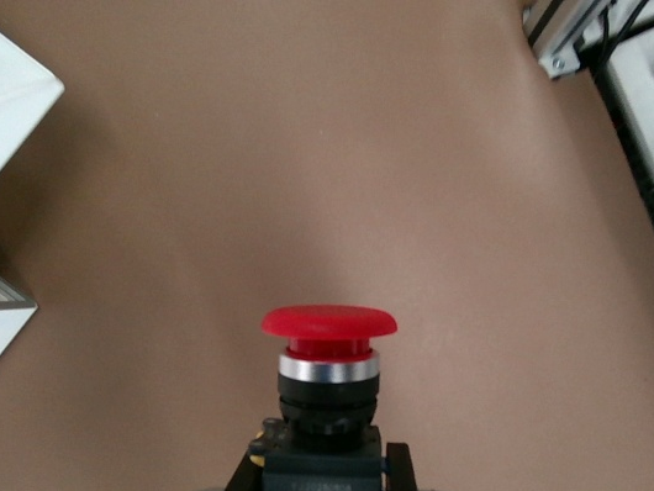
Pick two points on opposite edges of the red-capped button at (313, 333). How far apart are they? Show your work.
Physical size ≈ 3.4 cm
Edges: (268, 333), (390, 333)
Size in pixels = 390 - 268 = 122 px
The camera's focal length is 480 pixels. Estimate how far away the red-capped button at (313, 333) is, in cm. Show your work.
Depth = focal length × physical size / size in pixels = 480 × 3.4 / 122 = 13.4 cm
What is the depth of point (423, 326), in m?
0.480
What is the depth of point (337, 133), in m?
0.477
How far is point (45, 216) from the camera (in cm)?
47.5
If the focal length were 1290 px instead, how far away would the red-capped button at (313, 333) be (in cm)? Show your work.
Depth = focal length × physical size / size in pixels = 1290 × 3.4 / 122 = 36.0 cm
